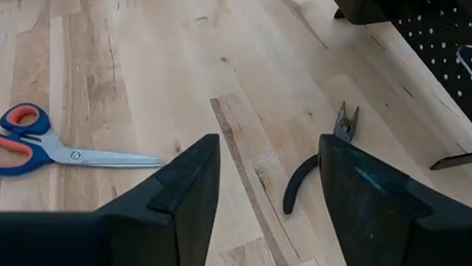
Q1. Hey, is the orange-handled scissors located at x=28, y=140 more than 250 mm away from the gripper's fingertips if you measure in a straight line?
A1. Yep.

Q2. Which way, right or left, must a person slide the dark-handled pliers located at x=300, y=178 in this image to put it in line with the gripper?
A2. Left.

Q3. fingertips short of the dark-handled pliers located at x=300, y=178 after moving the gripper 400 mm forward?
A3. Nope.

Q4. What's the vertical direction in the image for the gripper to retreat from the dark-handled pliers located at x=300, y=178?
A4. Up.

